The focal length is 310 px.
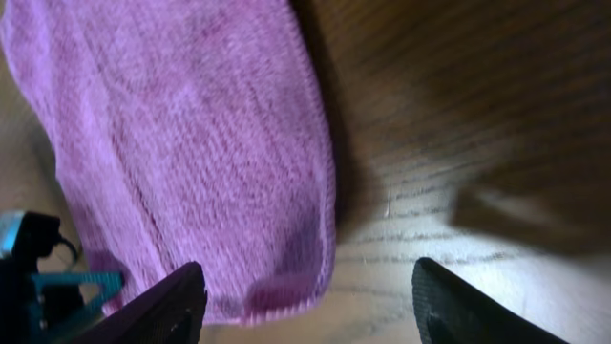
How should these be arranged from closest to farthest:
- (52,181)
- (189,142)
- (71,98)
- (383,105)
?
(383,105) < (189,142) < (71,98) < (52,181)

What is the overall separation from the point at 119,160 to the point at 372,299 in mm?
198

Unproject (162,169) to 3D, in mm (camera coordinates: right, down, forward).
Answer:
(-91, -1, 201)

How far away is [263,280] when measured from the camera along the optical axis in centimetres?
17.0

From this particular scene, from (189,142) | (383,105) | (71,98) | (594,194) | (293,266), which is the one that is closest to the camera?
(594,194)

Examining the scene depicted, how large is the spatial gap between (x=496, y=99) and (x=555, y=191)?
0.102 ft

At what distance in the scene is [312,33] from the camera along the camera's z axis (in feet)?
0.388

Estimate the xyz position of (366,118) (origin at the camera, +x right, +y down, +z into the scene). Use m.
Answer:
(0.024, -0.019, 0.115)

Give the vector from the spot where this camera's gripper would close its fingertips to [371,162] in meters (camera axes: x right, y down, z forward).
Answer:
(0.027, -0.038, 0.024)

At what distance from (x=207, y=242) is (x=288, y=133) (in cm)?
9.9

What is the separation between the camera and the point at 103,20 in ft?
0.625

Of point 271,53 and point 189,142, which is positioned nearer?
point 271,53

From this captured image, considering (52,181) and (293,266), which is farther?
(52,181)

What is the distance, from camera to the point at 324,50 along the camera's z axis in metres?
0.118

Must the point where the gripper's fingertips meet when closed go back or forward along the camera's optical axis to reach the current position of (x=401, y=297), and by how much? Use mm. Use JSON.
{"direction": "forward", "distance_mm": 34}

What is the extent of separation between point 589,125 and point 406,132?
0.048m

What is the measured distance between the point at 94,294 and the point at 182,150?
0.666 ft

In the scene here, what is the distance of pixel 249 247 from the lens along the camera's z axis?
0.573 ft

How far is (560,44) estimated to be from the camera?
79 mm

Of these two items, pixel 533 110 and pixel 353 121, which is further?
pixel 353 121

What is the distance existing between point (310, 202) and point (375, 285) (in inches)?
1.79

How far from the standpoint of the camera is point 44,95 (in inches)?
10.66

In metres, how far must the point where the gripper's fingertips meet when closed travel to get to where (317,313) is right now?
0.077

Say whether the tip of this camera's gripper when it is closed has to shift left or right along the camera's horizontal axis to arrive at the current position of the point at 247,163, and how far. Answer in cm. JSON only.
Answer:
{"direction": "left", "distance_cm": 2.8}

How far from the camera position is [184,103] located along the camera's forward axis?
170 mm

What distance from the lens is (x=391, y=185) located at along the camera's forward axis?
117mm

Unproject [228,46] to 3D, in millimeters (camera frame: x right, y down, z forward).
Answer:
(-34, -57, 141)
